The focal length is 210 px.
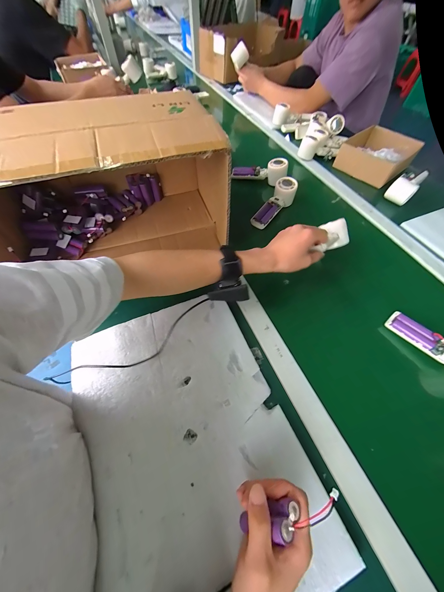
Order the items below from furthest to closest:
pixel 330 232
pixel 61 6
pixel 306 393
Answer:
pixel 61 6 > pixel 330 232 > pixel 306 393

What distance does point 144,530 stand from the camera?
23.8 cm

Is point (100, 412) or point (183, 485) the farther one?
point (100, 412)

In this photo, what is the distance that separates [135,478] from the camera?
0.27 meters

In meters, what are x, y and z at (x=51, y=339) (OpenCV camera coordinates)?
(-0.168, 0.043, 0.209)

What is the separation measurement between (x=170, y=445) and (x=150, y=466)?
32mm

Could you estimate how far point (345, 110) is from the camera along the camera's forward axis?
36.26 inches

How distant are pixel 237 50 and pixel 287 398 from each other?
1.25m

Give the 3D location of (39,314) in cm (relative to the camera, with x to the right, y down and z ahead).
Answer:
(-16.4, 1.6, 19.0)

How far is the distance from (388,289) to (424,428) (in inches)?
15.70

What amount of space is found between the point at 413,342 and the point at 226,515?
1.310 feet

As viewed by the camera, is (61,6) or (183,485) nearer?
(183,485)

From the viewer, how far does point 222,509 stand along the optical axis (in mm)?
251

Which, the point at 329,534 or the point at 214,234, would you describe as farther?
the point at 214,234

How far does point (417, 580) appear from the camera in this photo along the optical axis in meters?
0.23

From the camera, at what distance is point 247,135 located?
3.397ft

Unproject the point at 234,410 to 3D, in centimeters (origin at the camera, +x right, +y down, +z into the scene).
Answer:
(1.8, 17.1, 31.7)

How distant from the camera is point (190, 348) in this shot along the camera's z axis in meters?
0.36

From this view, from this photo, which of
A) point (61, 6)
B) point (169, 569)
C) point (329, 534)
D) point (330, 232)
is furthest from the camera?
point (61, 6)

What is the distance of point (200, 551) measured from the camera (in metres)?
0.23

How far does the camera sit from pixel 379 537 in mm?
242

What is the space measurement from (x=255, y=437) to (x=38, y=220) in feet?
1.91

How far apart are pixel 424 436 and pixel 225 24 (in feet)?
6.50
